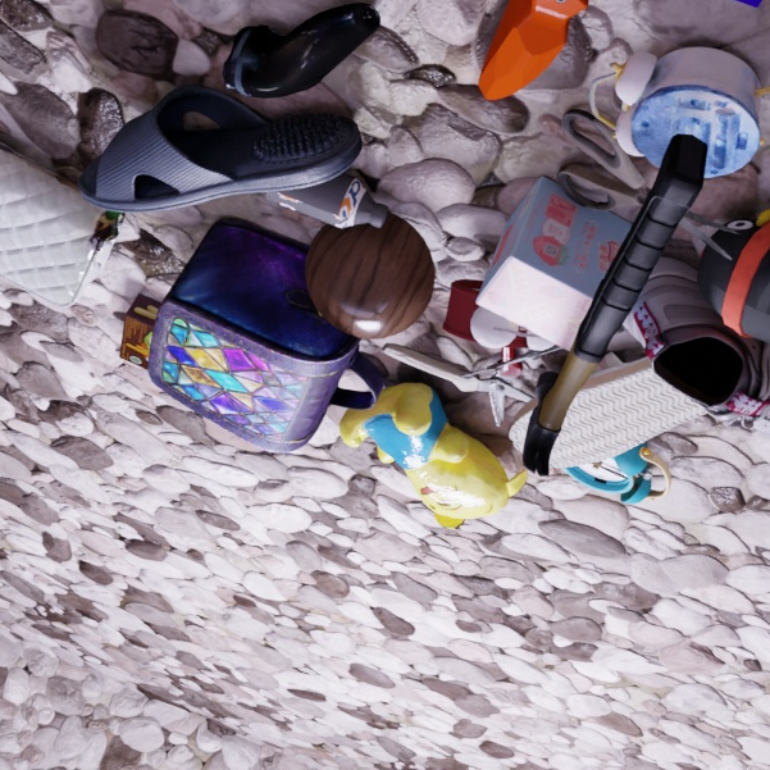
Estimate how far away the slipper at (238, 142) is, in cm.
97.0
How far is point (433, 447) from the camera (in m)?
1.239
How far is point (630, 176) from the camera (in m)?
0.888
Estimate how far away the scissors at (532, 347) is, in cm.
105.4
